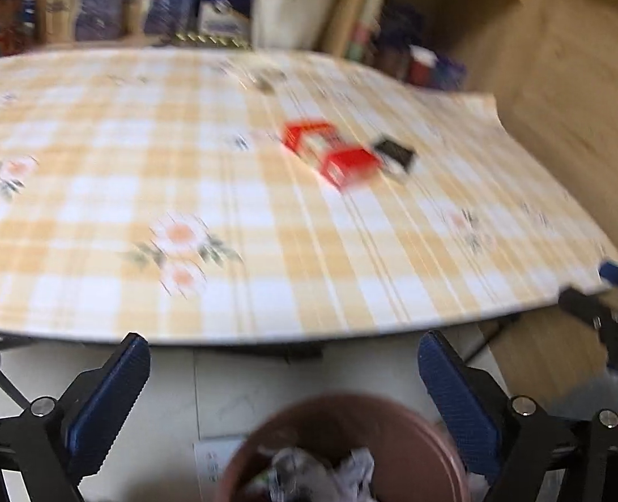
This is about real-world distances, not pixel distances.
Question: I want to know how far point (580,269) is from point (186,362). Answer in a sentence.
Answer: The 3D distance between point (580,269) and point (186,362) comes to 70.3 centimetres.

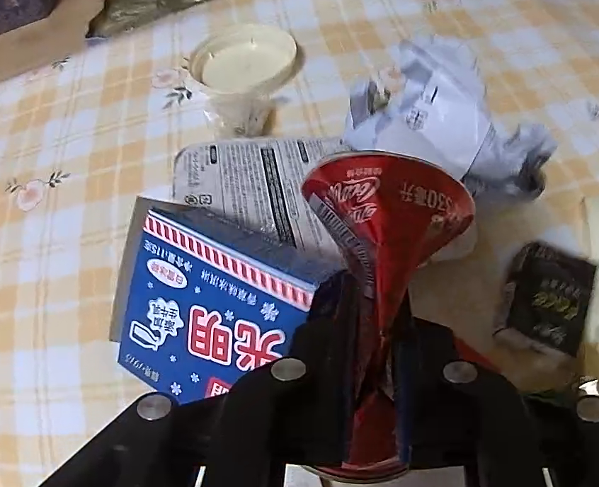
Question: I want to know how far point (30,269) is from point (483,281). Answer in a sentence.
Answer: The 3D distance between point (30,269) and point (483,281) comes to 29.5 centimetres.

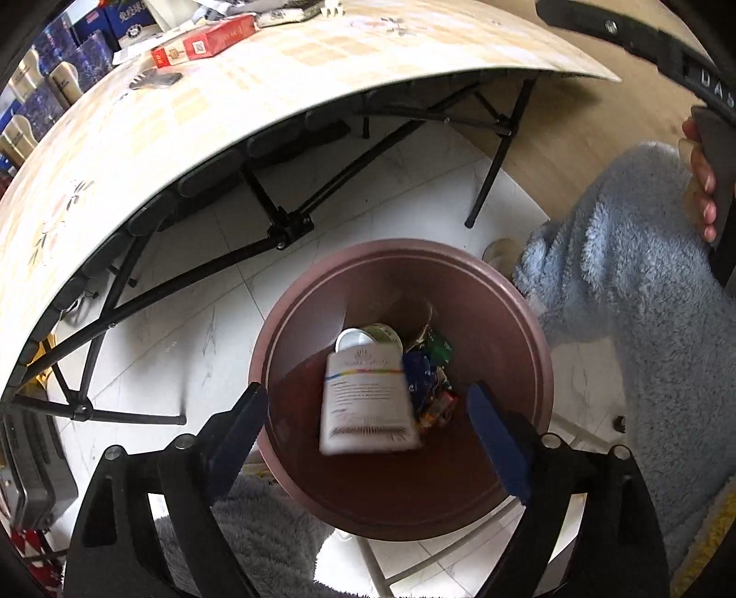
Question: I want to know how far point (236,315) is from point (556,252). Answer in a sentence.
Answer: The 3D distance between point (236,315) and point (556,252) comes to 59.9 centimetres.

